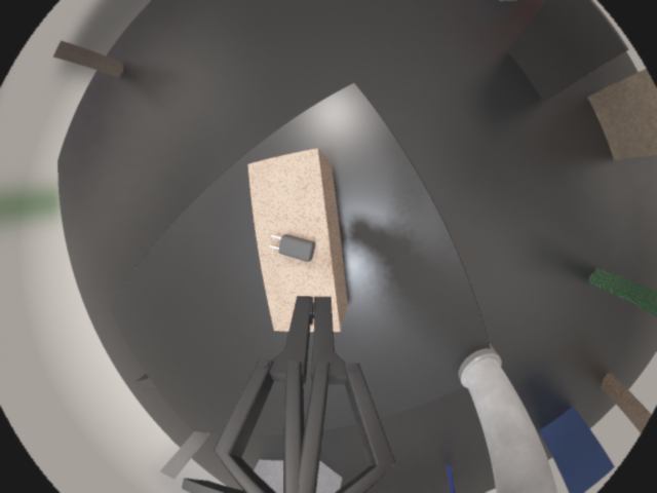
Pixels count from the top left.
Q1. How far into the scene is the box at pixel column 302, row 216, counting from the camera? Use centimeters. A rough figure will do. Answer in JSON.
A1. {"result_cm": 27}

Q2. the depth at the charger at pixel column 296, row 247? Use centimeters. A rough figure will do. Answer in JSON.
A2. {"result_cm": 25}

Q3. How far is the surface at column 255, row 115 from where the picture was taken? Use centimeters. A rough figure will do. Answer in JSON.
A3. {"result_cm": 112}

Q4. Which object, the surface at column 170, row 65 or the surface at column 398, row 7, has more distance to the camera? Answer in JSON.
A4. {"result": "surface at column 170, row 65"}

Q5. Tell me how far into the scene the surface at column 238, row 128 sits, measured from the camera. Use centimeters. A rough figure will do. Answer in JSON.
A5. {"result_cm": 115}

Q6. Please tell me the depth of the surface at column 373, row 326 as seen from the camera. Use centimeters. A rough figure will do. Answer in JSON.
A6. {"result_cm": 36}

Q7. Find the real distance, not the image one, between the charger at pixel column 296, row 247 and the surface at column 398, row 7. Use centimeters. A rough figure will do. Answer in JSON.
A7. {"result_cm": 171}

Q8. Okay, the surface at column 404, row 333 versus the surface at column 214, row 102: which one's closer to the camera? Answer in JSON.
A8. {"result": "surface at column 404, row 333"}

